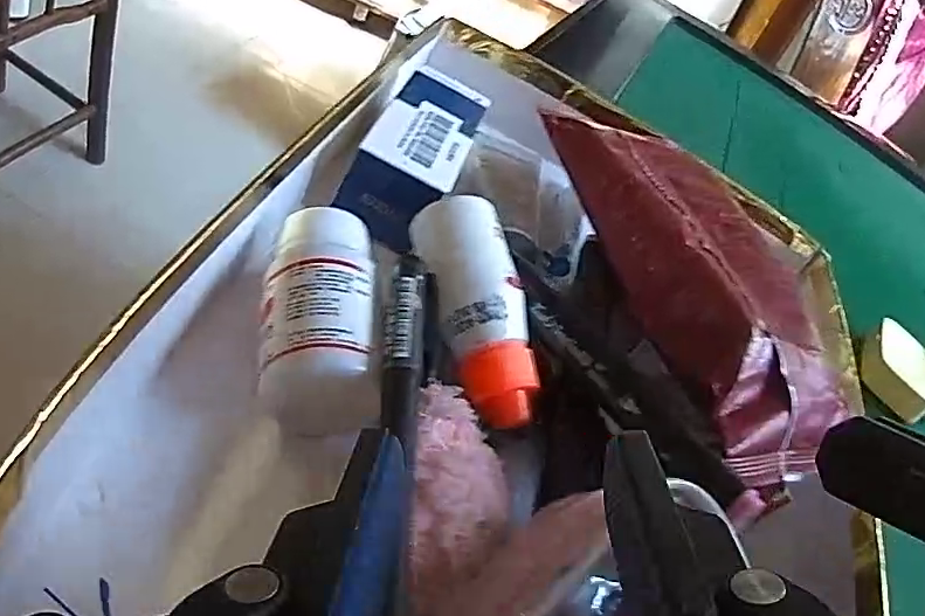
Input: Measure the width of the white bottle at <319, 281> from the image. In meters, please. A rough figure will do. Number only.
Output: 0.03
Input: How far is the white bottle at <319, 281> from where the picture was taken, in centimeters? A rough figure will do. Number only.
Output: 19
